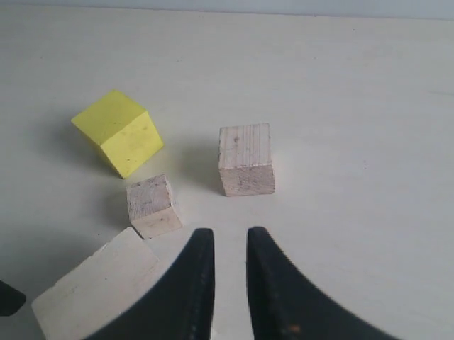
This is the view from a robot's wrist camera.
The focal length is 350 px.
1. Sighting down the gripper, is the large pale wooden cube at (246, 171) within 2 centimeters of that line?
nope
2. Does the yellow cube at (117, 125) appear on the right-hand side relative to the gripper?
nope
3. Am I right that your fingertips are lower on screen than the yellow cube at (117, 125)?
Yep.
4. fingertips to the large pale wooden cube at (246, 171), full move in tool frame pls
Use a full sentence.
In the end effector's frame, the offset from the fingertips to the large pale wooden cube at (246, 171) is 1.9 centimeters right, 5.0 centimeters down and 19.1 centimeters forward.
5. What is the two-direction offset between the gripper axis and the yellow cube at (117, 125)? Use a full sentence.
In gripper coordinates, pointing the fingers straight at the yellow cube at (117, 125) calls for a shift of 11.0 centimeters left and 2.2 centimeters down.
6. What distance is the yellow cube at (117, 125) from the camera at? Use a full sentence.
The camera sees the yellow cube at (117, 125) at a depth of 35.9 centimeters.
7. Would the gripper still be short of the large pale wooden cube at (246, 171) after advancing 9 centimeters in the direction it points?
yep
